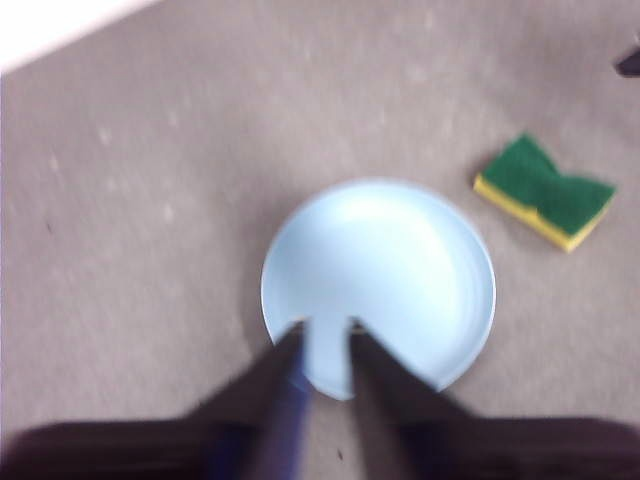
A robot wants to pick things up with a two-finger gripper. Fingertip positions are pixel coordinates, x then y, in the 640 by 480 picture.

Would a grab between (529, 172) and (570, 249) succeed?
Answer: No

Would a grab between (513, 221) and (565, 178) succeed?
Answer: Yes

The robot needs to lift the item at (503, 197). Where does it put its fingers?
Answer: [[515, 231], [563, 171]]

